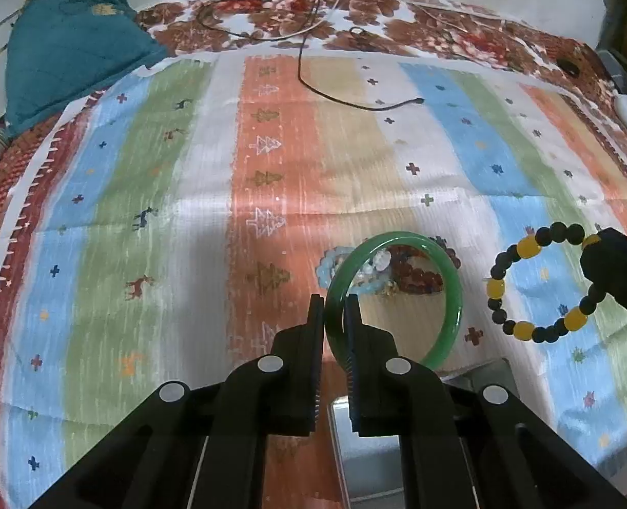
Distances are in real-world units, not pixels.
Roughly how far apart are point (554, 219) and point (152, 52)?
0.824 meters

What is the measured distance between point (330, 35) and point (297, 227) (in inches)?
21.53

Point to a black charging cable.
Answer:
[378, 109]

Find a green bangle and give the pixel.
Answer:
[451,296]

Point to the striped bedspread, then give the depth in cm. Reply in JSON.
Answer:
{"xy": [276, 178], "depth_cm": 36.6}

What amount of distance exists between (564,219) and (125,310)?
0.571 m

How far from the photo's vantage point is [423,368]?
0.246 ft

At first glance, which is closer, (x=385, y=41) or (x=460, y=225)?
(x=460, y=225)

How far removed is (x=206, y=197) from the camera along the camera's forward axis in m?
0.340

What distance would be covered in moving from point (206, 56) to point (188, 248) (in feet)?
1.525

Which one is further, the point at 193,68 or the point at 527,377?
the point at 193,68

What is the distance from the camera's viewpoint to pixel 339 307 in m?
0.116

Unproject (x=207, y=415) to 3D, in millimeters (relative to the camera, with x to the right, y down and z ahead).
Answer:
(-26, 39, 66)

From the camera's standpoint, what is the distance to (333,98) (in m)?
0.458

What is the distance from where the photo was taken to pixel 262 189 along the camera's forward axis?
0.354 m

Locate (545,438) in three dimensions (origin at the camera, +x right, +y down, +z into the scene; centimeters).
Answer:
(4.9, 4.2, 4.6)

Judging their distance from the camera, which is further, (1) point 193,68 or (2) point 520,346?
(1) point 193,68

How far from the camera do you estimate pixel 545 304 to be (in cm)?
28.8

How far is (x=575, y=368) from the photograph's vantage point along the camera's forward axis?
24.3 cm

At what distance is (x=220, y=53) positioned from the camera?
537mm

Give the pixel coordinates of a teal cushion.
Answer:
(66, 44)
